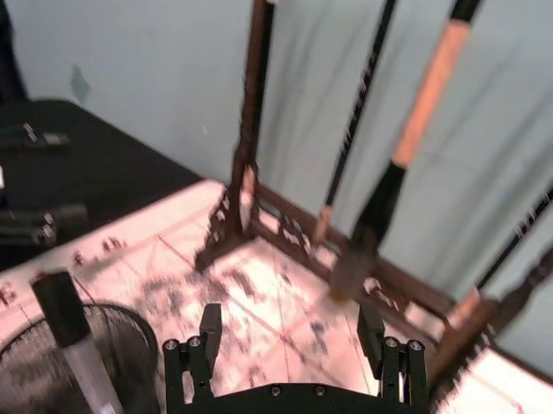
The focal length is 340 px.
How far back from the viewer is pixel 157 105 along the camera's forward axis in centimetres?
64.4

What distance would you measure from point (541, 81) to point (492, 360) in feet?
1.065

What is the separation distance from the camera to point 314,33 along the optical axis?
40.2 cm

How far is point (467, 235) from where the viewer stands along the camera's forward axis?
40.1cm

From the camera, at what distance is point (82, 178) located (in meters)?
0.578

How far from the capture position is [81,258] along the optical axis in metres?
0.457

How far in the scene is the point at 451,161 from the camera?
0.371 metres

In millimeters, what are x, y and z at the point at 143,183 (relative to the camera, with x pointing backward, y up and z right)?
(-587, 41, -227)

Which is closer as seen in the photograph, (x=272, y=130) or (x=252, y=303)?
(x=252, y=303)

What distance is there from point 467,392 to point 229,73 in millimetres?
521

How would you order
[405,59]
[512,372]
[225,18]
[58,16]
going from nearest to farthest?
[405,59] → [512,372] → [225,18] → [58,16]

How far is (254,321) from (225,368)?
0.213ft

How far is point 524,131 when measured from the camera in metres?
0.320

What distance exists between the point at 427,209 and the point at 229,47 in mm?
352

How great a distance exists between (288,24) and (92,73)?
50.7 cm

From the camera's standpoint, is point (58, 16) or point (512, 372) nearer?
point (512, 372)

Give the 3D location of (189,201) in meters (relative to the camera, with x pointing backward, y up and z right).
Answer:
(-0.560, 0.010, -0.139)

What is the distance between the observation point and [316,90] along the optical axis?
0.436 m

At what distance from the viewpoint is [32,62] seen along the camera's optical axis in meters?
0.840

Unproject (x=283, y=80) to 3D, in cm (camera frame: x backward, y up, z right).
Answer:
(-45.8, 17.1, 1.3)

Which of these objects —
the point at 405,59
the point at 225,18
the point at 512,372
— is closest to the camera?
the point at 405,59

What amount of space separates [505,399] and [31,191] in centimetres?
71.2

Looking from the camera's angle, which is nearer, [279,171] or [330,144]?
[330,144]
